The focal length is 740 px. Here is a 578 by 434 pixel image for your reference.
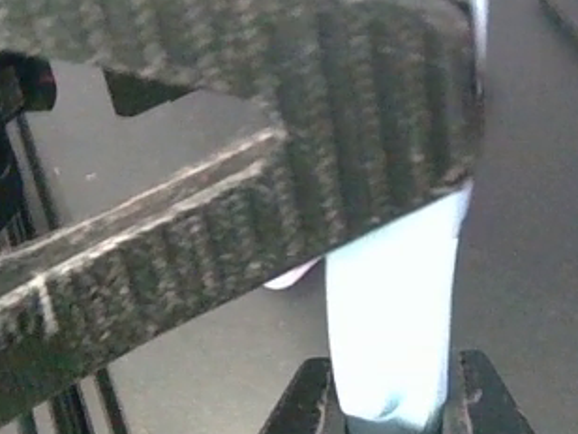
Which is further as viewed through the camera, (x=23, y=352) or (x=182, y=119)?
(x=182, y=119)

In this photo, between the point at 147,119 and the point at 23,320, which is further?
the point at 147,119

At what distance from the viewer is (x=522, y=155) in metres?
0.341

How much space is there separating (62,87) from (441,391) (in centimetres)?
48.5

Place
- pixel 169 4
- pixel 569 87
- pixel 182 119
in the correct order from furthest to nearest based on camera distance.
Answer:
pixel 182 119, pixel 569 87, pixel 169 4

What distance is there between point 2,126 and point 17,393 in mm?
70

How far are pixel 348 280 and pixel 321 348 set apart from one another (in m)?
0.276

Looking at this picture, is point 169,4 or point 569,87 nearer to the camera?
point 169,4

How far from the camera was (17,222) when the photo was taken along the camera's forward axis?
0.476m

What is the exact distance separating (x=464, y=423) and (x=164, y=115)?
40.8 cm

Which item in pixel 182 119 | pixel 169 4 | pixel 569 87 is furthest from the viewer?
pixel 182 119

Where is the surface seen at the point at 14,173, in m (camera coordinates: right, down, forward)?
(-0.045, -0.007, 0.126)

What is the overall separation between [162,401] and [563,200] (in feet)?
0.691

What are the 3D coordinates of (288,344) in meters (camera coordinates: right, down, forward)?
(0.001, 0.058, 0.352)

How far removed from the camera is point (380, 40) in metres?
0.050

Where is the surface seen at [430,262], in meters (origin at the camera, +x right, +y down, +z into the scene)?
(0.014, 0.004, 0.070)

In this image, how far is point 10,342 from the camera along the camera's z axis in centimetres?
6.2

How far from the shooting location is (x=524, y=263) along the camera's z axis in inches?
12.48

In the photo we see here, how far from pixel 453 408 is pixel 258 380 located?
27.8 centimetres

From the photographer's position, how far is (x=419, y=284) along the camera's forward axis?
0.071 meters

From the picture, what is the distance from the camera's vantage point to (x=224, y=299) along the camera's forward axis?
6.2 cm

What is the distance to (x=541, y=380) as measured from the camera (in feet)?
0.962

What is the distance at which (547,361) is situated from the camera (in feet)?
0.968
